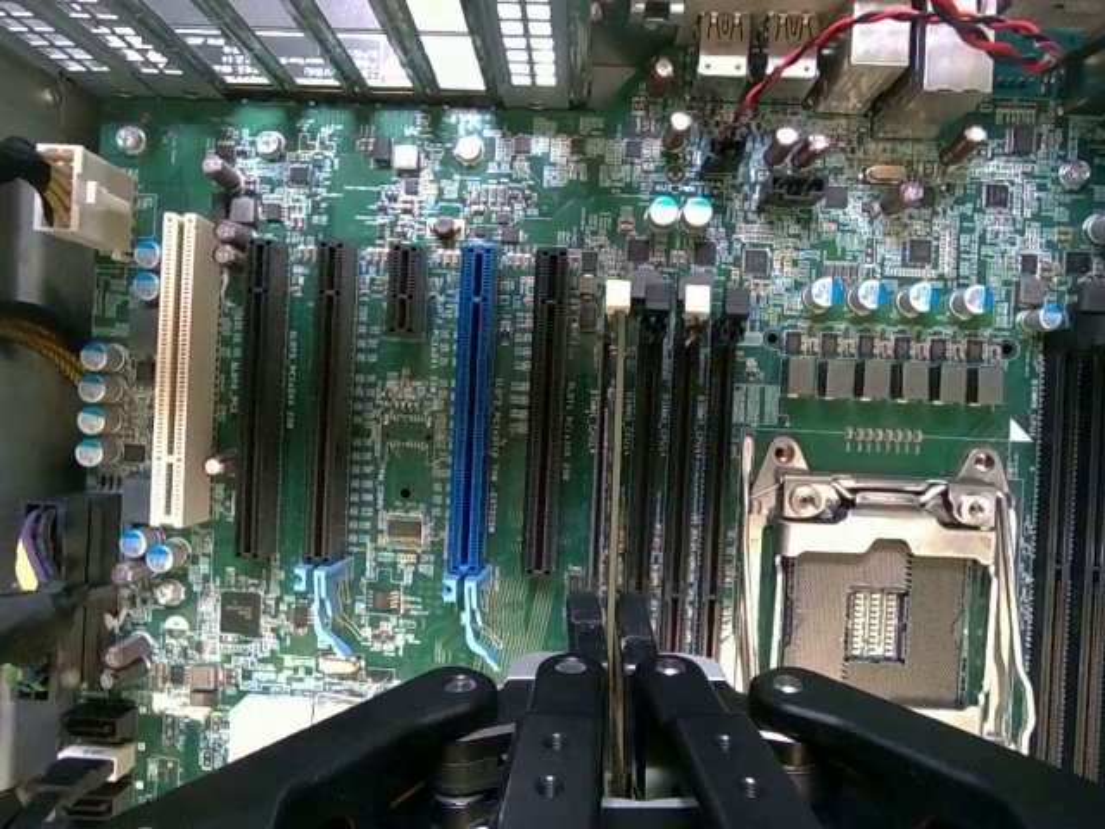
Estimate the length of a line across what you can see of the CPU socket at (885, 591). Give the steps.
Physical span ≈ 7.6 cm
Edges: (741, 584), (1015, 598)
Span in the image = √((1015 - 741)² + (598 - 584)²) = 274 px
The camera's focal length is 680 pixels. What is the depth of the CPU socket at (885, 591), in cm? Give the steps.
Distance from the camera = focal length · physical span / span in the image = 680 · 7.6 / 274 = 18.9 cm
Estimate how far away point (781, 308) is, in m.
0.19
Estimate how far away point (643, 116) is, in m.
0.19
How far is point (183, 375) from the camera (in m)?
0.18
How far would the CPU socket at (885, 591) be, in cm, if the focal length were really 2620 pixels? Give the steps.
Distance from the camera = focal length · physical span / span in the image = 2620 · 7.6 / 274 = 72.7 cm
